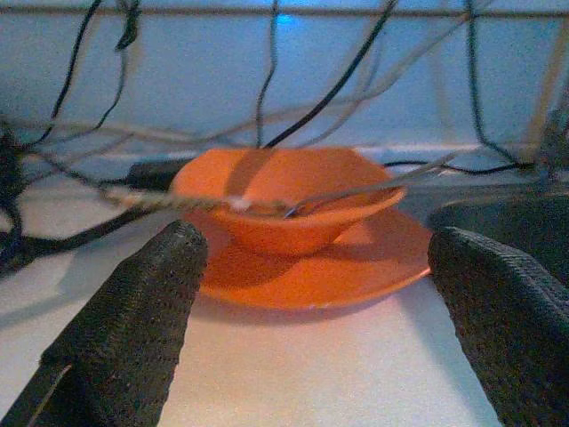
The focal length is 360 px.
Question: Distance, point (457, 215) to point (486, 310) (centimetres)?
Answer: I'd say 39.1 centimetres.

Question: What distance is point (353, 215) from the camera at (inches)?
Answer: Point (353, 215) sits about 9.5 inches away.

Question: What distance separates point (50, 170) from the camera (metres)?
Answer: Around 0.447 metres.

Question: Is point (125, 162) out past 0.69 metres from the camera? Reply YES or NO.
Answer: NO

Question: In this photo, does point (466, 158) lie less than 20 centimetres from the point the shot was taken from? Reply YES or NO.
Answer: NO

